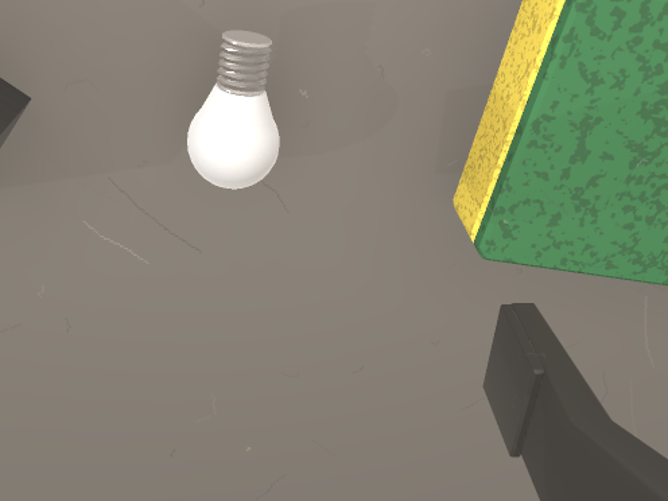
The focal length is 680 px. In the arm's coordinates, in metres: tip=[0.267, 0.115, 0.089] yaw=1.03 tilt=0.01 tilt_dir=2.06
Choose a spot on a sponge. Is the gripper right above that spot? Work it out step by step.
Sponge: at (594, 132)
Where the gripper would land: (229, 193)
Offset right in the picture: about 0.083 m
Offset up in the picture: about 0.029 m
Picture right, in the arm's axes = (cos(yaw), sin(yaw)) = (cos(1.03), sin(1.03)) = (0.515, 0.857)
Picture up, in the arm's axes = (-sin(yaw), cos(yaw)) = (-0.857, 0.515)
Move = offset right * picture right + offset up * picture up = 0.083 * (0.515, 0.857) + 0.029 * (-0.857, 0.515) = (0.018, 0.086) m
Target = tip + move = (0.267, 0.115) + (0.018, 0.086) = (0.285, 0.201) m
Length of the move = sqrt(0.018^2 + 0.086^2) = 0.088 m
Lined up (within 0.02 m)? 0.088 >= 0.02, so no
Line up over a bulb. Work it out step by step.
Bulb: at (236, 116)
Where the gripper would land: (229, 193)
Offset right in the picture: about 0.004 m
Offset up in the picture: about 0.029 m
Picture right, in the arm's axes = (cos(yaw), sin(yaw)) = (cos(1.03), sin(1.03)) = (0.515, 0.857)
Picture up, in the arm's axes = (-sin(yaw), cos(yaw)) = (-0.857, 0.515)
Move = offset right * picture right + offset up * picture up = 0.004 * (0.515, 0.857) + 0.029 * (-0.857, 0.515) = (-0.023, 0.018) m
Target = tip + move = (0.267, 0.115) + (-0.023, 0.018) = (0.244, 0.133) m
Length of the move = sqrt((-0.023)^2 + 0.018^2) = 0.029 m
Lined up before moving (within 0.02 m)? 0.029 >= 0.02, so no
